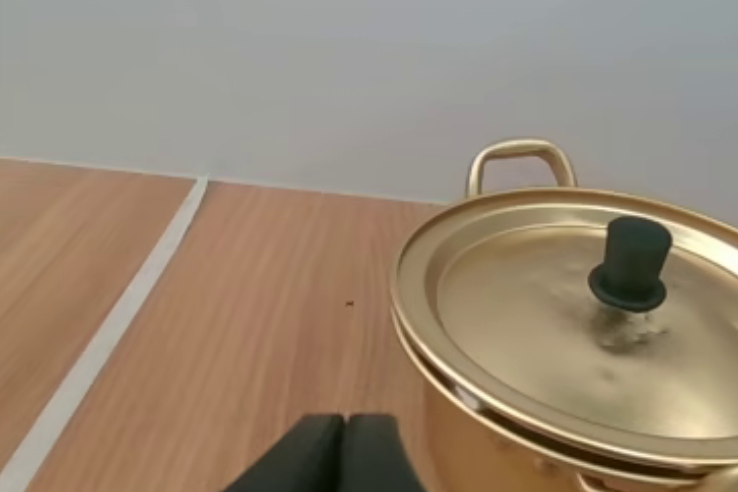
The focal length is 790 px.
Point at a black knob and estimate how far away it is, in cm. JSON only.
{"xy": [625, 283], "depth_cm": 27.4}
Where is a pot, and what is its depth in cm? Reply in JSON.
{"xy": [647, 381], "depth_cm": 24.7}
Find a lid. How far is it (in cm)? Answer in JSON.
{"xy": [629, 326], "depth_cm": 26.7}
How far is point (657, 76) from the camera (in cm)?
44.7
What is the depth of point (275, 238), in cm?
44.3
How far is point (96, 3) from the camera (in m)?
0.440
